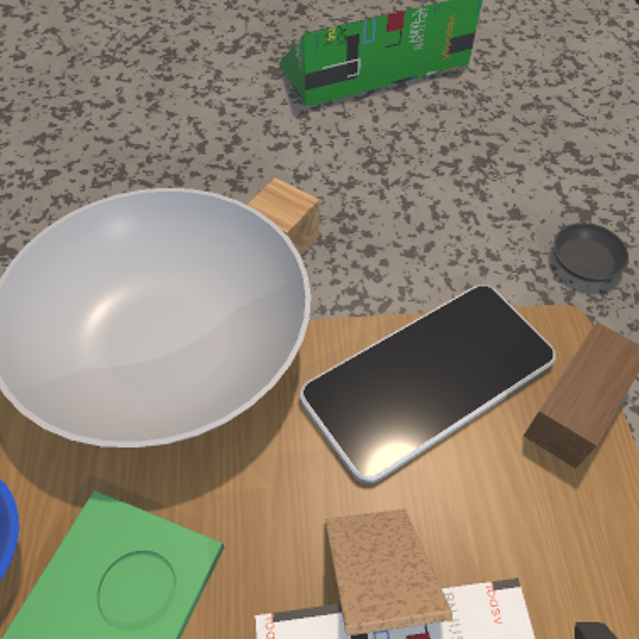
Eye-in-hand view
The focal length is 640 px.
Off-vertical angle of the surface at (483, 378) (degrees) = 90
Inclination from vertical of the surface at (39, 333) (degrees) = 44
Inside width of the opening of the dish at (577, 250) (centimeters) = 4.8
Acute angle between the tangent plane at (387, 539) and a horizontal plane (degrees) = 44
